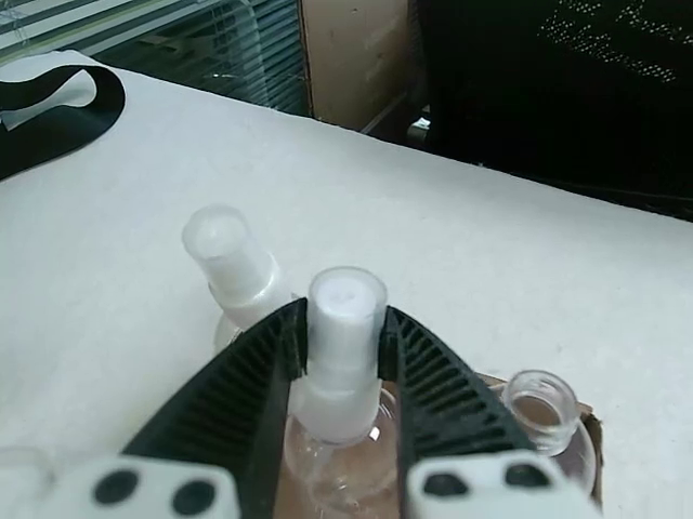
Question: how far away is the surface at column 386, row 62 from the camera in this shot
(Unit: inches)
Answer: 60.1

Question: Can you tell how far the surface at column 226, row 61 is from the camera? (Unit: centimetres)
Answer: 104.6

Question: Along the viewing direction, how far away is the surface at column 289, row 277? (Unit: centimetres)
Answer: 36.2

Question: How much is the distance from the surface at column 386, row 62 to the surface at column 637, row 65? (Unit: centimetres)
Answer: 122.2

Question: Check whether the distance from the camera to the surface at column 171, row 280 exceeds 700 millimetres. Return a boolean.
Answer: False

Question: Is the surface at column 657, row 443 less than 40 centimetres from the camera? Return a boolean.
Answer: True

